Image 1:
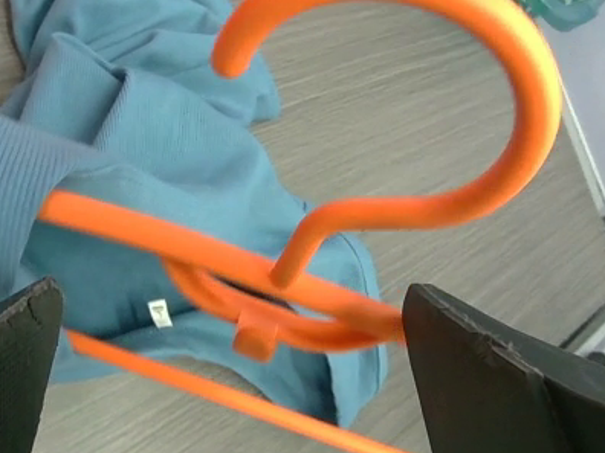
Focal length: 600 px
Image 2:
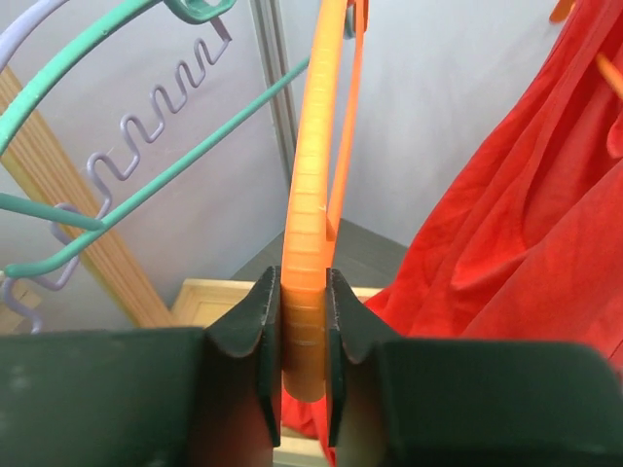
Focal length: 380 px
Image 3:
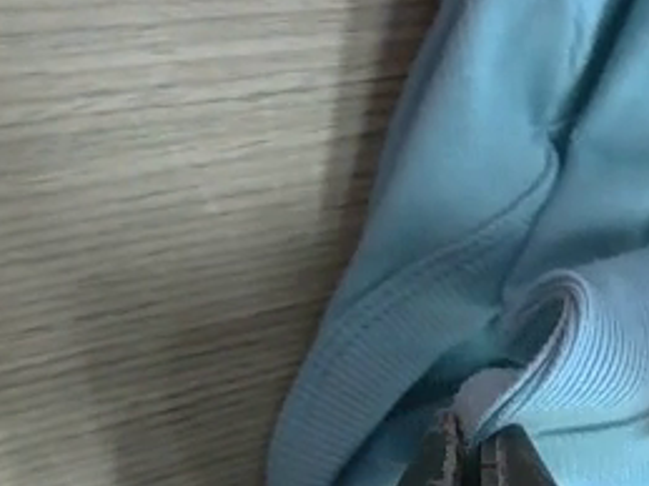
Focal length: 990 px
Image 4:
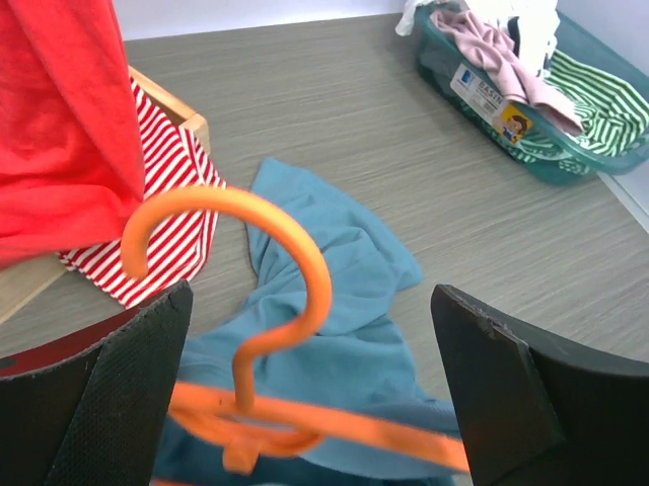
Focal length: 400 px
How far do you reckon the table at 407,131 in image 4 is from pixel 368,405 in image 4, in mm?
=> 364
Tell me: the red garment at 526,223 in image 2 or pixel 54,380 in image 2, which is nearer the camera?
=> pixel 54,380 in image 2
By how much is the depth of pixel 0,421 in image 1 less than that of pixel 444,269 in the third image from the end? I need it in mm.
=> 302
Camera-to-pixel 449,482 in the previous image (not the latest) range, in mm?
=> 108
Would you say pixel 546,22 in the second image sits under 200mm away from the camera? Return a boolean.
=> False
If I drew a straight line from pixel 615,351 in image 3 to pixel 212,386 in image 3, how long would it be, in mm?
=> 77
